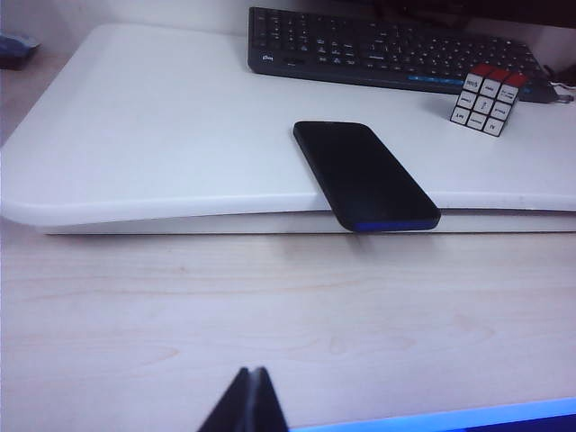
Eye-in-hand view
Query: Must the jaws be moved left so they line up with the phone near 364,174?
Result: No
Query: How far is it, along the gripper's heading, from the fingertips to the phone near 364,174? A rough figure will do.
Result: 25 cm
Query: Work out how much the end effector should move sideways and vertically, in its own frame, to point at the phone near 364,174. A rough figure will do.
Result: Right by 6 cm, then down by 5 cm
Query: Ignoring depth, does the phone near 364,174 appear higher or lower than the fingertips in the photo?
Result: Higher
